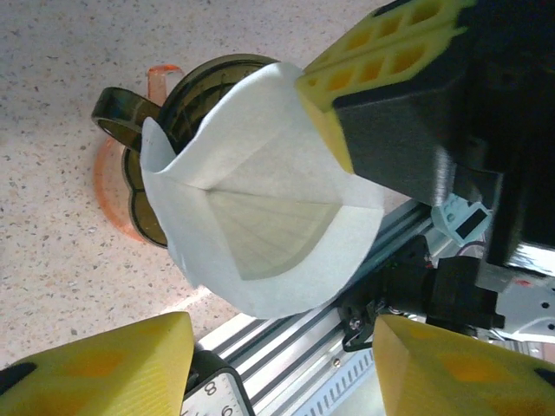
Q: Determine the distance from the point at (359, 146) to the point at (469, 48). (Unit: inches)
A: My estimate is 1.6 inches.
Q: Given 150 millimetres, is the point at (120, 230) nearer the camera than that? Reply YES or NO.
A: NO
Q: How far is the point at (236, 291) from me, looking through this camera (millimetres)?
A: It's 140 millimetres away.
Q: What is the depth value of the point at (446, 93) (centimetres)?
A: 7.9 centimetres from the camera.
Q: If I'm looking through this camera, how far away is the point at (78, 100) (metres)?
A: About 0.252 metres.
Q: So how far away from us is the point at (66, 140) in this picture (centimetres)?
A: 24.7 centimetres or so.
